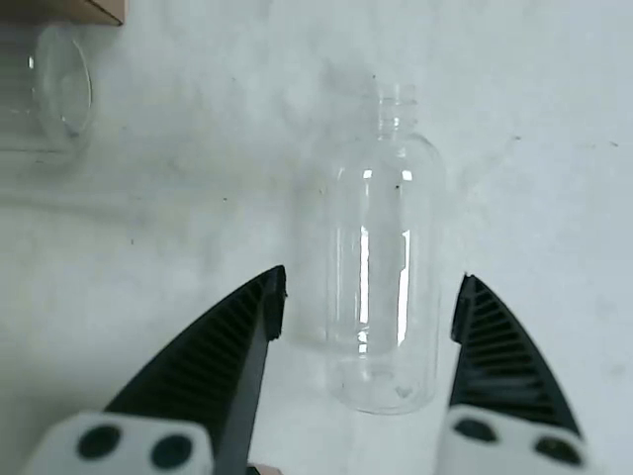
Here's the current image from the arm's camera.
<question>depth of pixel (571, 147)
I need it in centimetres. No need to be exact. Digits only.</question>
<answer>18</answer>
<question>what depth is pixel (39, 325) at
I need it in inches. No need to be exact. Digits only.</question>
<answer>7</answer>
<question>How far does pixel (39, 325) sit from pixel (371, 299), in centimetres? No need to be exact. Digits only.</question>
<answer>14</answer>
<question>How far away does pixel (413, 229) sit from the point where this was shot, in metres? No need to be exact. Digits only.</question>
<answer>0.19</answer>
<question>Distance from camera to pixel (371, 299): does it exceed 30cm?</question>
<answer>No</answer>
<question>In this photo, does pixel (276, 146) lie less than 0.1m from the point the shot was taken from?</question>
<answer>No</answer>
